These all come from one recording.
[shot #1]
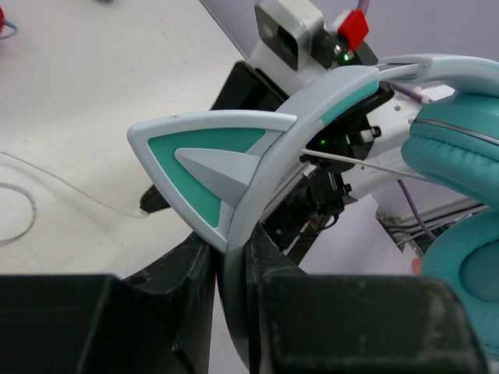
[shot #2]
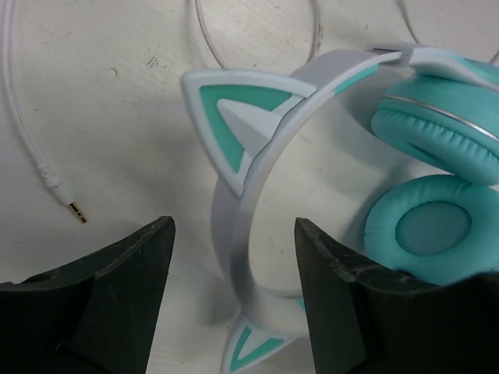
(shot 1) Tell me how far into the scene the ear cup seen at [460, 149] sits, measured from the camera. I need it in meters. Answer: The ear cup seen at [460, 149] lies at roughly 0.122 m from the camera.
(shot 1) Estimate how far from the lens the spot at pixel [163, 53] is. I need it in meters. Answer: The distance from the camera to the spot at pixel [163, 53] is 0.603 m.
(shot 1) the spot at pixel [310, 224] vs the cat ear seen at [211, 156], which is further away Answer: Of the pair the spot at pixel [310, 224] and the cat ear seen at [211, 156], the one farther out is the spot at pixel [310, 224].
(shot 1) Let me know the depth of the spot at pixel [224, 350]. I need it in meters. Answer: Measured from the camera, the spot at pixel [224, 350] is 0.436 m away.
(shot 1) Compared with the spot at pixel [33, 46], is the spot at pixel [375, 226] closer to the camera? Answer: no
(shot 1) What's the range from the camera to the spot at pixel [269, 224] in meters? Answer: As far as I can tell, the spot at pixel [269, 224] is 0.579 m from the camera.
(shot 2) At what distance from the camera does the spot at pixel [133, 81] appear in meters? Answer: The estimated depth of the spot at pixel [133, 81] from the camera is 0.158 m.
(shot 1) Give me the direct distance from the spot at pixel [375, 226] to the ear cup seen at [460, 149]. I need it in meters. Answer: Measured point to point, the spot at pixel [375, 226] and the ear cup seen at [460, 149] are 0.745 m apart.
